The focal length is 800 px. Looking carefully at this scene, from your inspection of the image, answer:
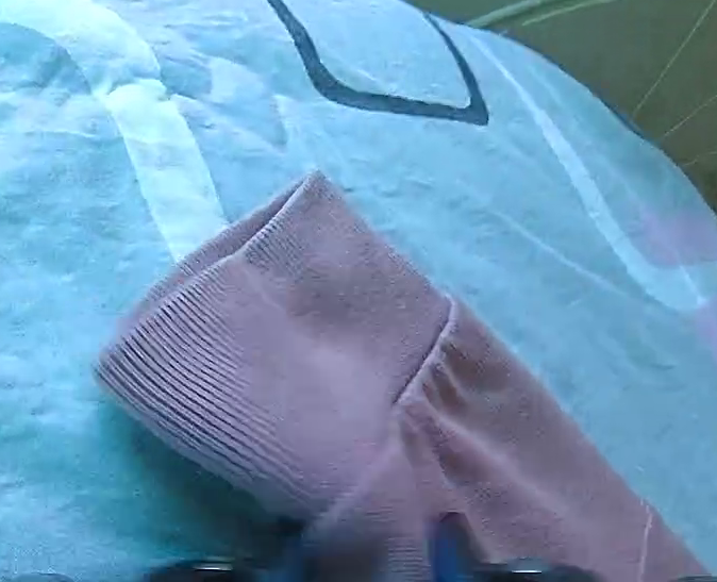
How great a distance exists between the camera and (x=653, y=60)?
3.452ft

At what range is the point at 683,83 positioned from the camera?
1.171m

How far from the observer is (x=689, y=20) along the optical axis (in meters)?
0.998

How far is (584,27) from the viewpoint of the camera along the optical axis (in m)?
0.883

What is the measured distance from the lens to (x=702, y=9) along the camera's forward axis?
0.990 m

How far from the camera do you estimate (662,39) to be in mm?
1013

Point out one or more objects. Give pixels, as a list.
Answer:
- ribbed cuff [255,338]
- pink sleeve [372,370]
